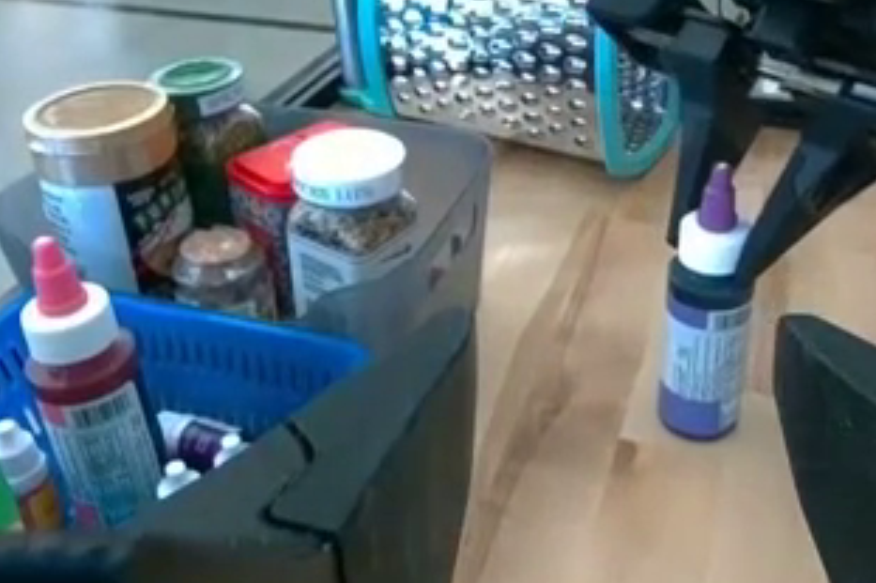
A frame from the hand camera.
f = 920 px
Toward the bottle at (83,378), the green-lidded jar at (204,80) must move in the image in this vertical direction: down.
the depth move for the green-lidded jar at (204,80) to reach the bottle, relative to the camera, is closer
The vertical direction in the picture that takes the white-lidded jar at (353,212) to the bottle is down.
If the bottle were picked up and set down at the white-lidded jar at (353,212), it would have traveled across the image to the right.
